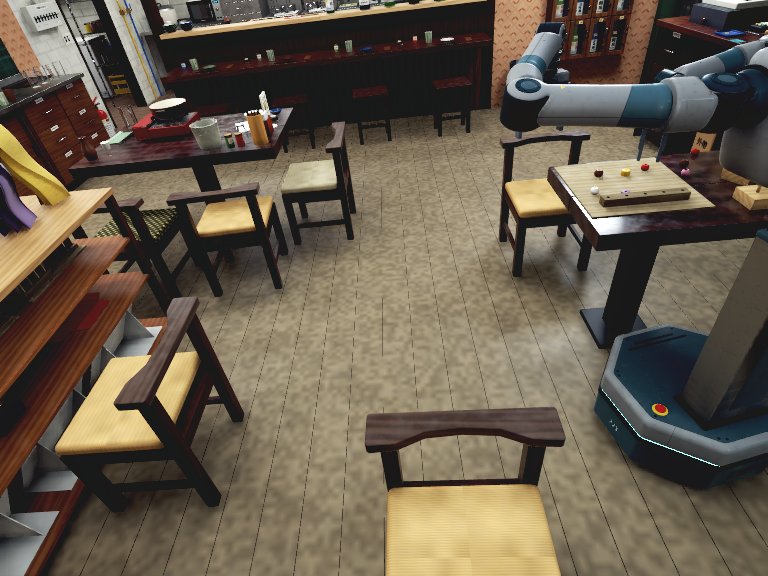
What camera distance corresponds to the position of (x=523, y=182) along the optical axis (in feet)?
8.37

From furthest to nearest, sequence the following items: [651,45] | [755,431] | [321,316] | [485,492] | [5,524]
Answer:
[651,45], [321,316], [5,524], [755,431], [485,492]

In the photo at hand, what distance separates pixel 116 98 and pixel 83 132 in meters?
3.47

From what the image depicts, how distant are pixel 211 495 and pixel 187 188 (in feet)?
10.35

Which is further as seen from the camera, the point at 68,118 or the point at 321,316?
the point at 68,118

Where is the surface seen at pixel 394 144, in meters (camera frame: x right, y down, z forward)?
(0.103, -1.409, 4.376)

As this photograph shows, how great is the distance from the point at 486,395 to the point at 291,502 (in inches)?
35.50

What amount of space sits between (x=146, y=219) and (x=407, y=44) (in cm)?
308.8

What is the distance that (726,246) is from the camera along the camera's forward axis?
2586 mm

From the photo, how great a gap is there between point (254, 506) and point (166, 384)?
1.826 ft

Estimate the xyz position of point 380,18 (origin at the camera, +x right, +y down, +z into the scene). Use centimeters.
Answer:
(-3.5, -265.8, 439.5)

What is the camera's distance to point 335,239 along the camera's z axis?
3.09 m

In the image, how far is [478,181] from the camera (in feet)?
11.69

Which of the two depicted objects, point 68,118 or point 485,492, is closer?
point 485,492

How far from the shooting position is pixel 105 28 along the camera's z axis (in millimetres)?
5962

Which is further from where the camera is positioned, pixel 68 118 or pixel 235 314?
pixel 68 118

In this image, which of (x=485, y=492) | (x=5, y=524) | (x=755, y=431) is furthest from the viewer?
(x=5, y=524)

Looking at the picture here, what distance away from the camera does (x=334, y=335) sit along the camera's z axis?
7.659 ft

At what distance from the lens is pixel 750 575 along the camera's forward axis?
133.5cm

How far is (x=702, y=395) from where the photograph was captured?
1420 millimetres

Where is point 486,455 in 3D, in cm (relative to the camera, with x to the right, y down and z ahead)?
(39.6, 64.7, 172.2)

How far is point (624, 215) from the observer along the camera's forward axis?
5.145 ft

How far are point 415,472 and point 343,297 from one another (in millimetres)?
1148
